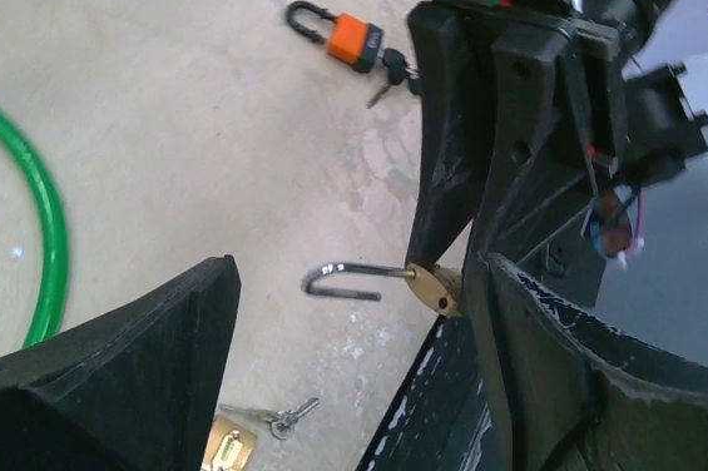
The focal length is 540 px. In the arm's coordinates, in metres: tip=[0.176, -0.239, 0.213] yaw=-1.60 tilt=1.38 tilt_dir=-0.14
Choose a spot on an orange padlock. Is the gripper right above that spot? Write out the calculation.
Orange padlock: at (355, 39)
Going straight down, the gripper lands at: (192, 377)
Gap right in the picture ≈ 0.083 m
Gap up in the picture ≈ 0.277 m
Picture right, in the arm's axes = (cos(yaw), sin(yaw)) = (cos(-1.60), sin(-1.60)) = (-0.029, -1.000)
Picture up, in the arm's axes = (-sin(yaw), cos(yaw)) = (1.000, -0.029)
Move = gap right × picture right + gap up × picture up = 0.083 × (-0.029, -1.000) + 0.277 × (1.000, -0.029) = (0.275, -0.091) m
Target = tip + move = (0.176, -0.239) + (0.275, -0.091) = (0.451, -0.330) m
Distance to move = √(0.275² + (-0.091)²) = 0.290 m
Lined up (within 0.02 m)? 0.290 ≥ 0.02, so no
